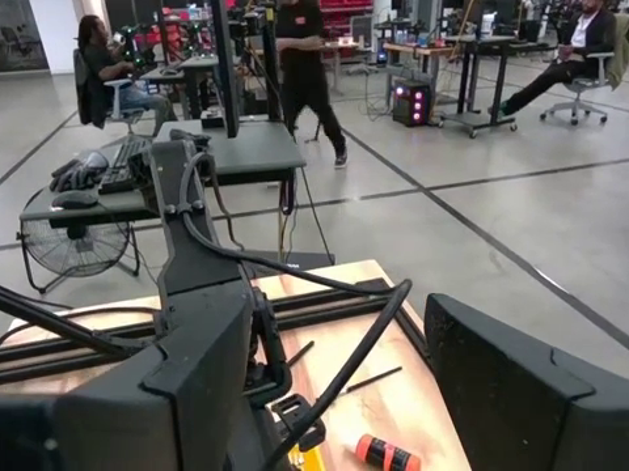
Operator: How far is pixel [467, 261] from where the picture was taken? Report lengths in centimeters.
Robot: Around 264 centimeters.
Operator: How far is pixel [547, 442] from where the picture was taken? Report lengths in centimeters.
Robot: Around 6 centimeters.
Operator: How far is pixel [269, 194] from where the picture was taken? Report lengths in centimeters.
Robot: Around 350 centimeters.
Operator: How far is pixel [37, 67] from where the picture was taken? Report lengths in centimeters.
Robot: Around 607 centimeters.
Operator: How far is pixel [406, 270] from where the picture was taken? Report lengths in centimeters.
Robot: Around 257 centimeters.
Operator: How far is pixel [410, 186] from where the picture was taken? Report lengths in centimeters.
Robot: Around 369 centimeters.
